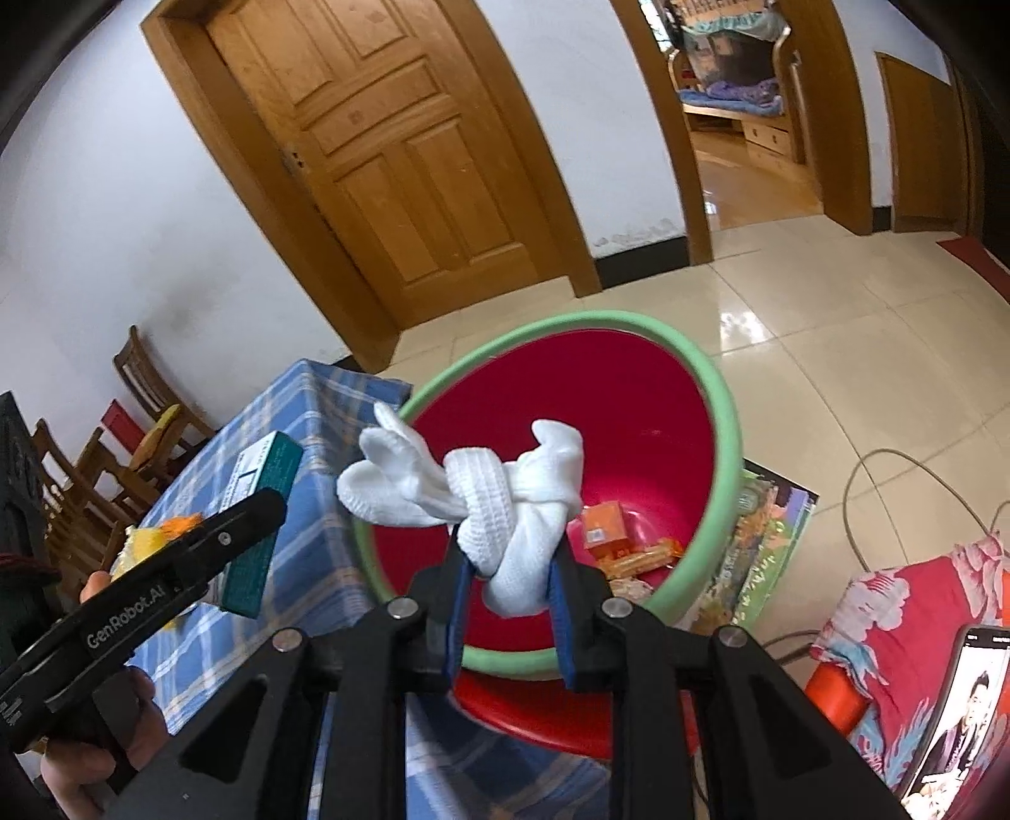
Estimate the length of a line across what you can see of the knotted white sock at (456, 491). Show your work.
Physical size ≈ 6.1 cm
Endpoints: (365, 457), (563, 531)
Size in the image = √((563 − 365)² + (531 − 457)²) = 211 px
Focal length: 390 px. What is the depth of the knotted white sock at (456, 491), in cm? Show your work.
Depth = focal length × physical size ÷ size in the image = 390 × 6.1 ÷ 211 = 11.3 cm
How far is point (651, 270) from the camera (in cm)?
118.8
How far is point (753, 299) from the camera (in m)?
0.954
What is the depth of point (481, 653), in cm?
16.3
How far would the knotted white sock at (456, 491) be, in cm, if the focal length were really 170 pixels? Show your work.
Depth = focal length × physical size ÷ size in the image = 170 × 6.1 ÷ 211 = 4.9 cm
